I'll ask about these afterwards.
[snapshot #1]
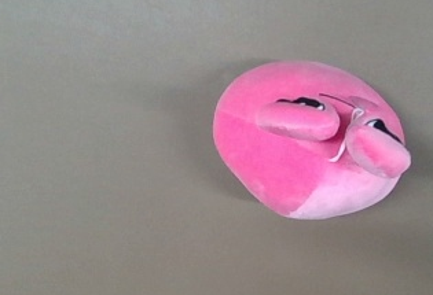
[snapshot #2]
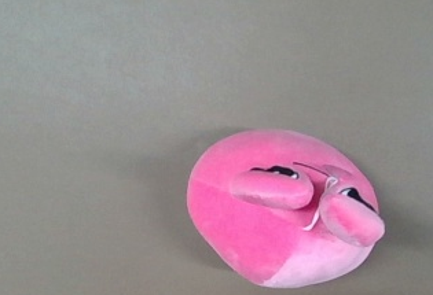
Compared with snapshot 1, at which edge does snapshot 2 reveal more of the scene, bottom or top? top
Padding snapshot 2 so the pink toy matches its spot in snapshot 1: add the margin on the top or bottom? bottom
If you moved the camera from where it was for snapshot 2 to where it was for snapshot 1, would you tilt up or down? down
